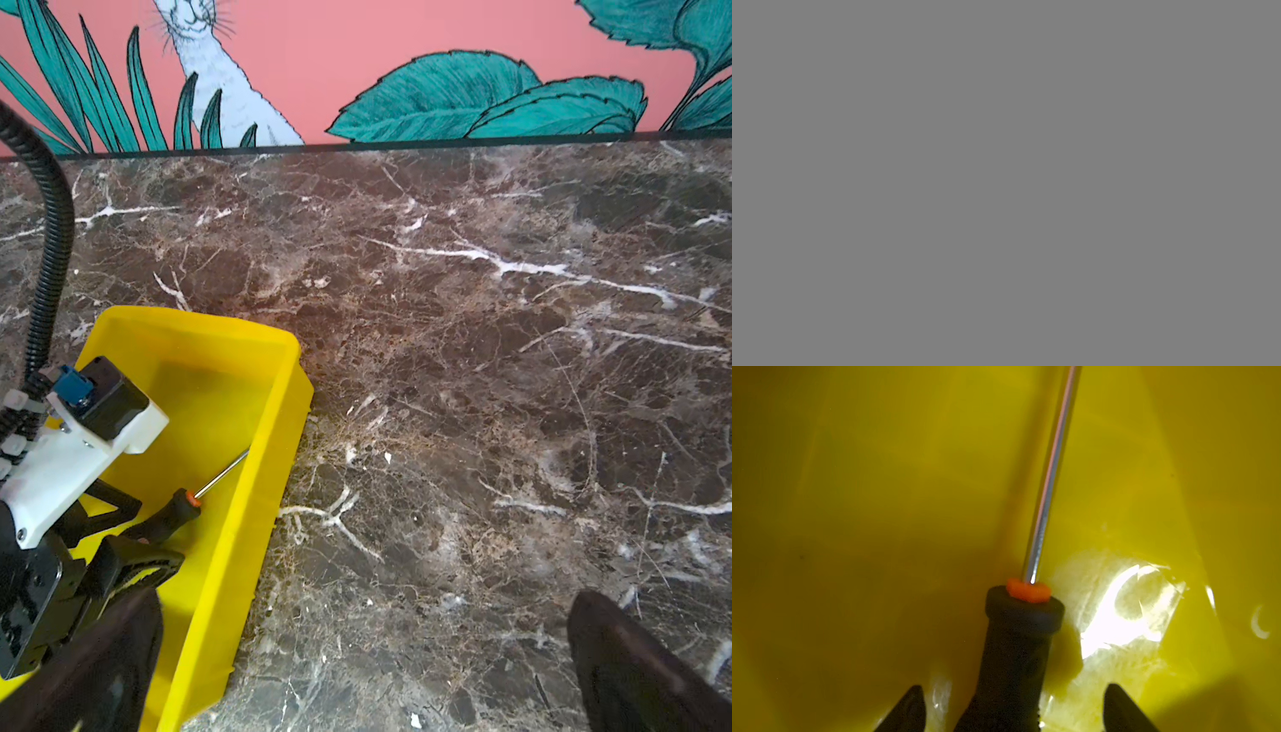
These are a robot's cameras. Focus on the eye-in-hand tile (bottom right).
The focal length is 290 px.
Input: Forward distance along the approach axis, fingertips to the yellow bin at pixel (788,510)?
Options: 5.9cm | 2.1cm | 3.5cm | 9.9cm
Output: 2.1cm
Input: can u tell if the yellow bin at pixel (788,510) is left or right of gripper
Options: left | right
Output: left
